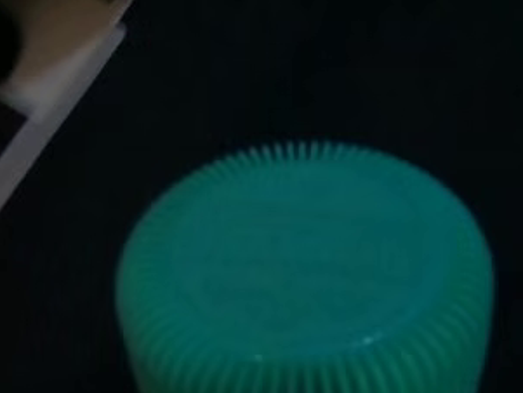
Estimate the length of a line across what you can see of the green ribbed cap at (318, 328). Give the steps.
Physical size ≈ 3.8 cm
Edge pixels: (118, 303), (485, 349)
Size in the image = √((485 − 118)² + (349 − 303)²) = 370 px
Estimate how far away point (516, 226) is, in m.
0.613
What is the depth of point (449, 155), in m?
0.624
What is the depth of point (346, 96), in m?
0.632
